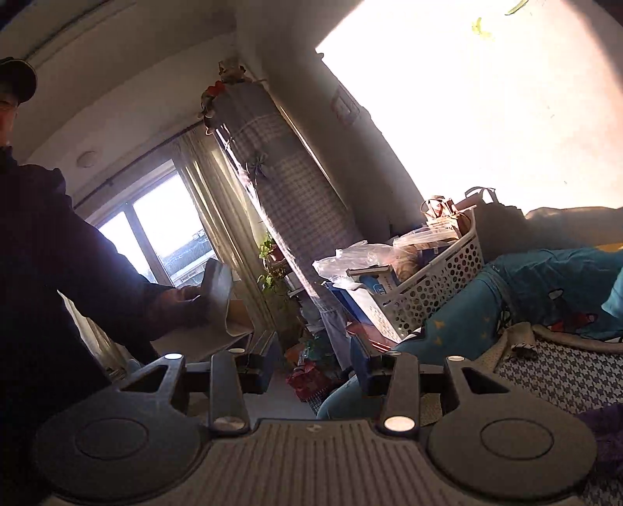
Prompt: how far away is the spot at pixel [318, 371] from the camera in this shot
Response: About 1.75 metres.

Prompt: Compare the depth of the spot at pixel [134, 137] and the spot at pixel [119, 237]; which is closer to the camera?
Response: Going with the spot at pixel [134, 137].

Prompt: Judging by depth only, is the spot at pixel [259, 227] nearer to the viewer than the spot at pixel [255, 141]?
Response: no

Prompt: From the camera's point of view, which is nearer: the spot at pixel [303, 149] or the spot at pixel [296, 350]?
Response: Looks like the spot at pixel [303, 149].

